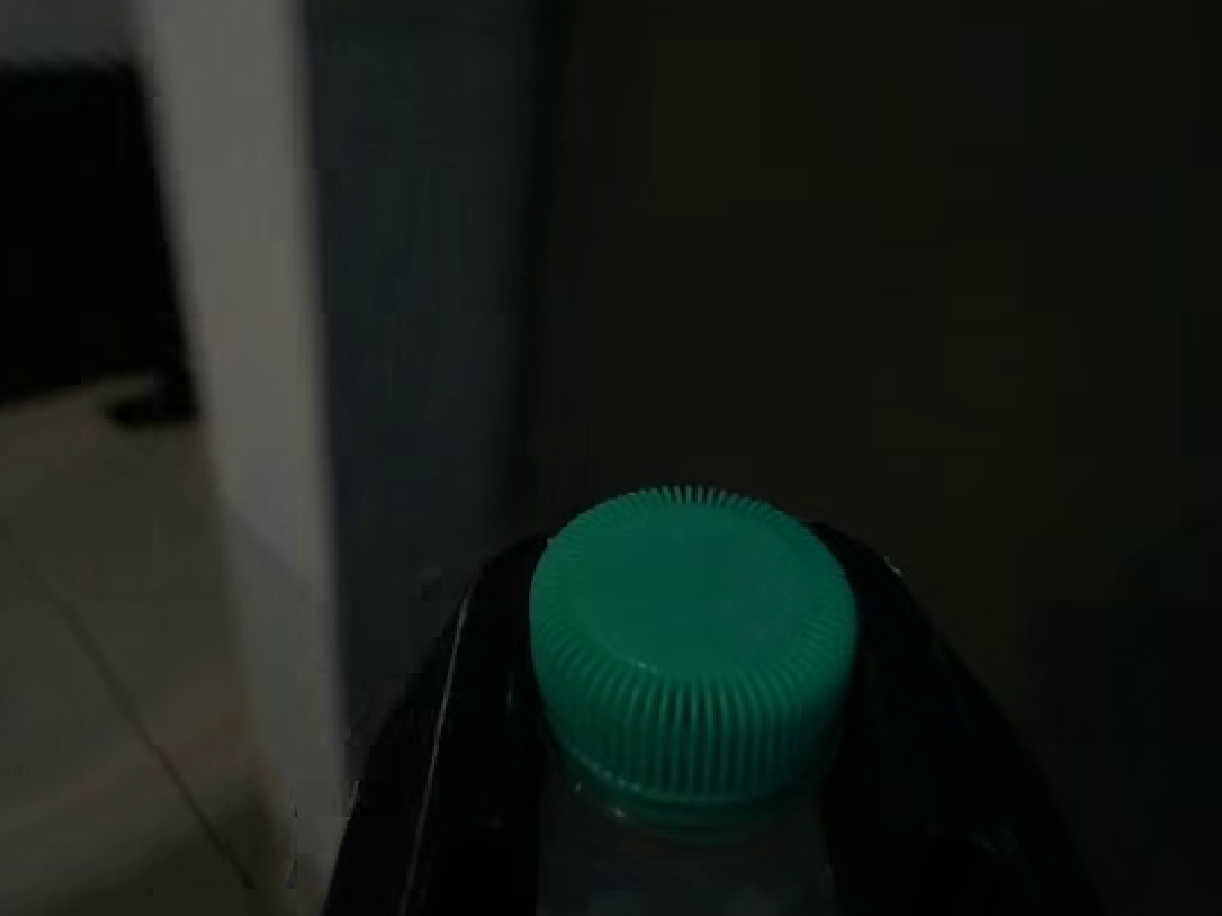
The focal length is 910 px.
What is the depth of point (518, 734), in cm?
7.4
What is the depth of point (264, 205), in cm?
44.6
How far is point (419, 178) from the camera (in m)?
0.449
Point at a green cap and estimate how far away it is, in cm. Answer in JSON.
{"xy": [692, 617], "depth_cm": 7.3}
